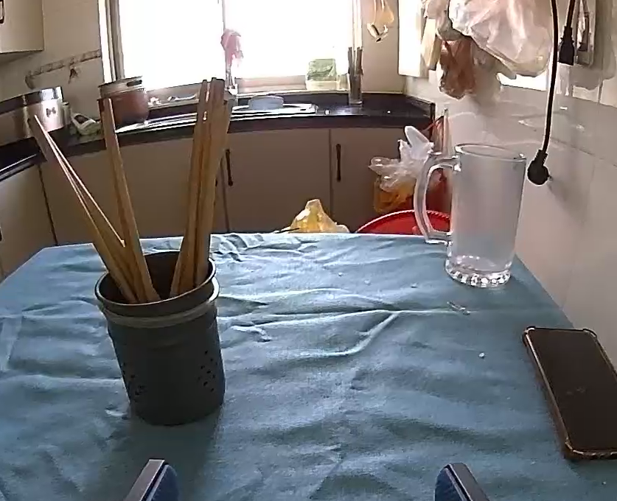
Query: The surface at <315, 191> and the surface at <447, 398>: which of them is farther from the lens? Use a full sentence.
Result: Looking at the surface at <315, 191> and the surface at <447, 398>, the one further back is the surface at <315, 191>.
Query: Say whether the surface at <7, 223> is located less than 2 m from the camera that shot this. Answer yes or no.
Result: Yes.
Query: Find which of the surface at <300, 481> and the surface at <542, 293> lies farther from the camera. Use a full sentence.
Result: Of the surface at <300, 481> and the surface at <542, 293>, the one farther from the camera is the surface at <542, 293>.
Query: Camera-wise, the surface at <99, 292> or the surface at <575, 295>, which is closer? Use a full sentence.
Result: Looking at the surface at <99, 292> and the surface at <575, 295>, the camera sits closer to the surface at <99, 292>.
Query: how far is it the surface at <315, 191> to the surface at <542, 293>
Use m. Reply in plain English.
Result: Straight-line distance, the surface at <315, 191> to the surface at <542, 293>: 1.144 m.
